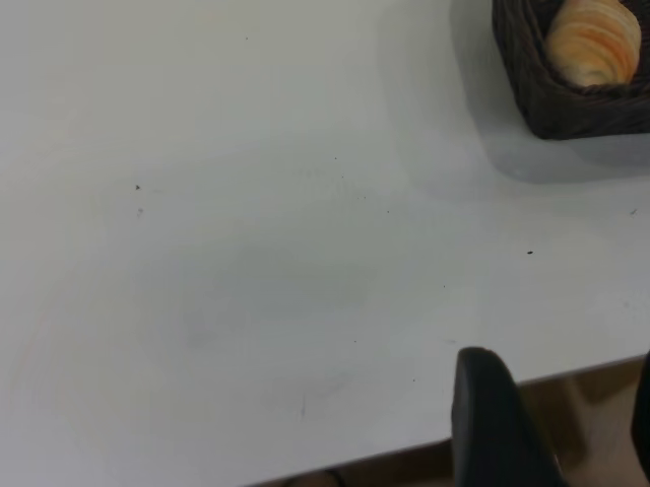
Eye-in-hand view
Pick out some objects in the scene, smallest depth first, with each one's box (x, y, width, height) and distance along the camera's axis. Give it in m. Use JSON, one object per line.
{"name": "dark brown wicker basket", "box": [493, 0, 157, 139], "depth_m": 0.436}
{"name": "bread roll", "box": [546, 0, 95, 86], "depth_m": 0.457}

